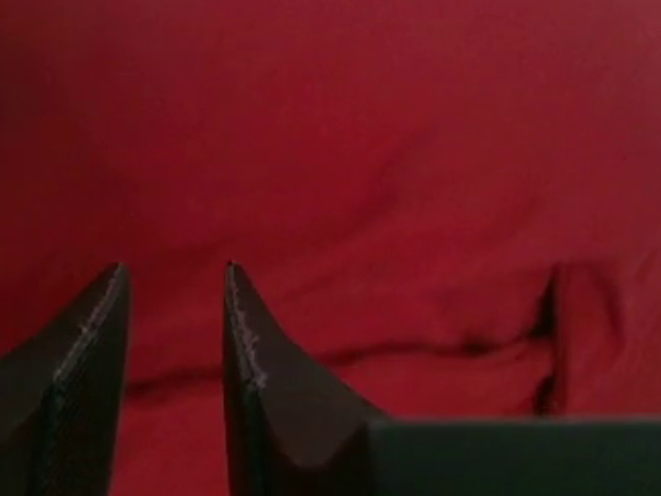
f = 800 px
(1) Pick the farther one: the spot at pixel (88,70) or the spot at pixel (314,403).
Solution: the spot at pixel (88,70)
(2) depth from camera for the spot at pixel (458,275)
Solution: 26.4 centimeters
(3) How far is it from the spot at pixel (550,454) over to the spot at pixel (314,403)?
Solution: 5.3 centimeters
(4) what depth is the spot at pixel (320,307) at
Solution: 24.0 centimeters
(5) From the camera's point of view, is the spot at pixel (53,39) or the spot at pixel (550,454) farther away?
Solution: the spot at pixel (53,39)
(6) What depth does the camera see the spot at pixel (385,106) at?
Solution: 22.0 centimeters
